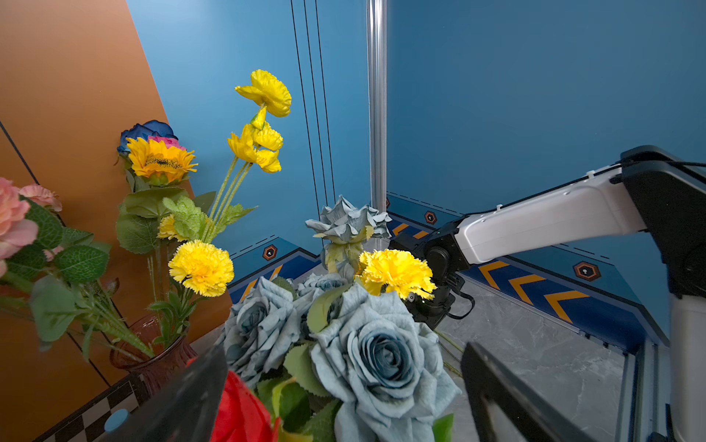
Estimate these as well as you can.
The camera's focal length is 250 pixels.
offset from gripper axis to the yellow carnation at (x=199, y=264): Left by 17 cm and down by 9 cm.
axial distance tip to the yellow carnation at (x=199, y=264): 17 cm.
